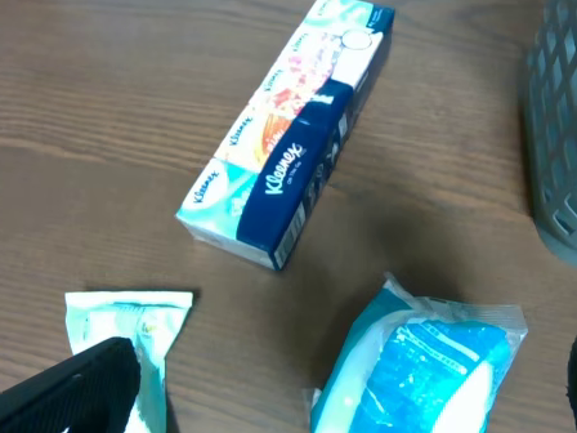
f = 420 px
Depth estimate for the spot at (192,177), please.
=> ~15 inches
What distance is there between the spot at (481,138) and the spot at (192,177)?
=> ~10 inches
What's the 3D distance the spot at (235,155) to the spot at (277,119)?
=> ~2 inches
which one is more distant the spot at (481,138) or the spot at (235,155)
=> the spot at (481,138)
Between the spot at (277,119) and the spot at (478,107), what's closest to the camera?
=> the spot at (277,119)
Tell me the distance from the viewpoint to the spot at (350,102).
=> ~13 inches
